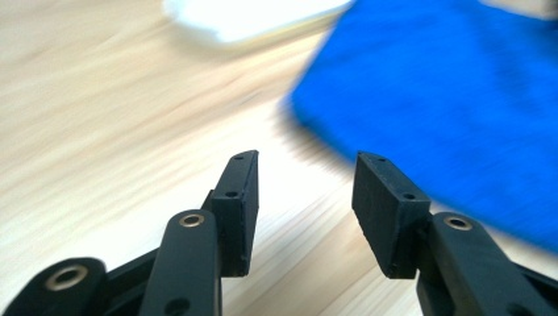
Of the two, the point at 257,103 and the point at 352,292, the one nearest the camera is the point at 352,292.
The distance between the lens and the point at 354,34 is 9 inches.
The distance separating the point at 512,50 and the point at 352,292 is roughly 10 inches.
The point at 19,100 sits 6 inches from the camera.
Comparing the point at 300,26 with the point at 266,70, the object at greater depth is the point at 300,26.
